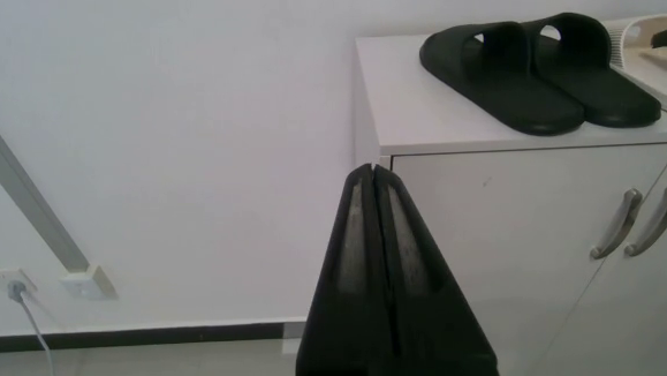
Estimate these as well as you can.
How far away from the viewer does the surface at column 294, row 302 sit?
A) 54.6 cm B) 24.3 cm C) 36.4 cm D) 81.9 cm
D) 81.9 cm
I want to know how far the surface at column 294, row 302 is from the surface at column 59, row 216.
A) 91.0 cm B) 348.8 cm C) 178.2 cm D) 46.5 cm
D) 46.5 cm
Order the surface at column 288, row 182 and the surface at column 354, row 2 by distance to the camera: which is closest?
A) the surface at column 354, row 2 B) the surface at column 288, row 182
A) the surface at column 354, row 2
